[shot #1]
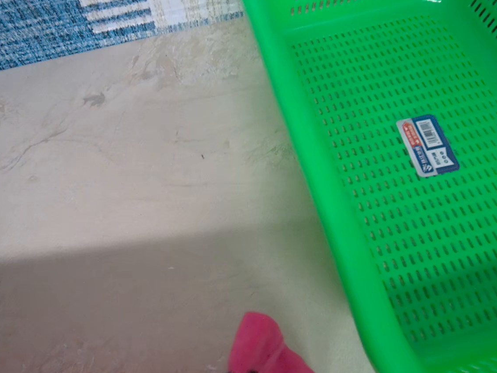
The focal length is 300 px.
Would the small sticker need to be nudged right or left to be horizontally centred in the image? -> Left.
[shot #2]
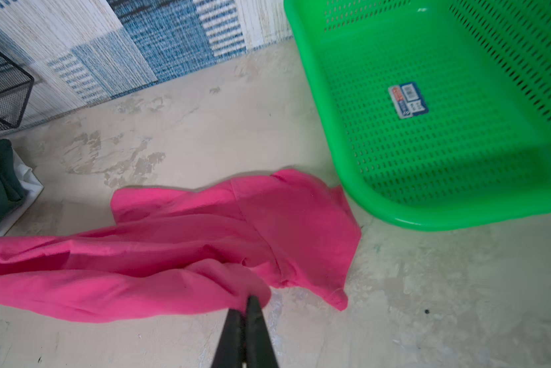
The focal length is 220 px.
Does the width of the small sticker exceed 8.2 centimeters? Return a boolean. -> False
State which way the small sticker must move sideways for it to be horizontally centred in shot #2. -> Left.
